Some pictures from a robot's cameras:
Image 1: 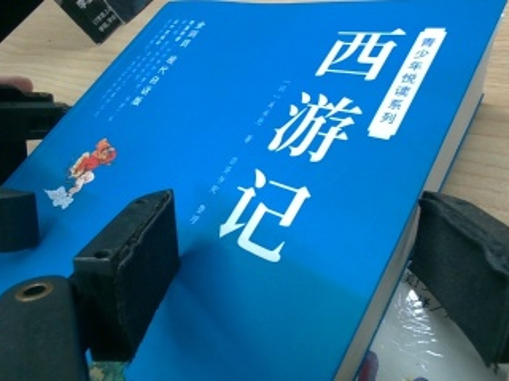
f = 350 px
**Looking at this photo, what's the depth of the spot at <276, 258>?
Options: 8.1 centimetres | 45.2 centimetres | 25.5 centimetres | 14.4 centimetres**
8.1 centimetres

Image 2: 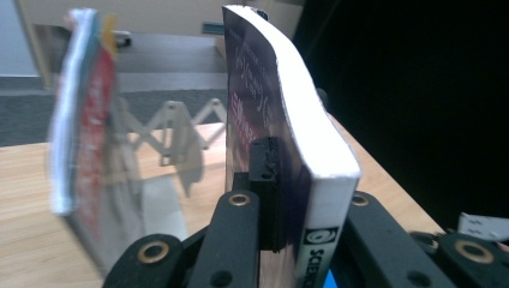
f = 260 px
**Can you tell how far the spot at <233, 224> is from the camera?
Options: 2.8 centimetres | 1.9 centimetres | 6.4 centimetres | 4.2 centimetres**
6.4 centimetres

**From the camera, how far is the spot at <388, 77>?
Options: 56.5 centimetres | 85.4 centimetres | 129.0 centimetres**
129.0 centimetres

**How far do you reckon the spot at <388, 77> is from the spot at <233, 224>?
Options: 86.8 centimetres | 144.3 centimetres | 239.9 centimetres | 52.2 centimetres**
144.3 centimetres

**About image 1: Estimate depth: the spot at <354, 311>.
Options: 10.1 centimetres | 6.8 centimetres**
6.8 centimetres

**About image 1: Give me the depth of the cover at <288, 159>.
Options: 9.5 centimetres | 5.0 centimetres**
9.5 centimetres

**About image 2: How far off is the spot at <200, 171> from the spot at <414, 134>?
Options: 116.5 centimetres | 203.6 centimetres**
116.5 centimetres

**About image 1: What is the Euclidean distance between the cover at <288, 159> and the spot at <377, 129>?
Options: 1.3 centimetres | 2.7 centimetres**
2.7 centimetres

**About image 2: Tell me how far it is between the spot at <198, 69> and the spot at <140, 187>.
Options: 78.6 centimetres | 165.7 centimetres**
165.7 centimetres

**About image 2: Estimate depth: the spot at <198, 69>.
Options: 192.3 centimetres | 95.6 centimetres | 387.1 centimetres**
192.3 centimetres

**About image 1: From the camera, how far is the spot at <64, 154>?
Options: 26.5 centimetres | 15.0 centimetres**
15.0 centimetres

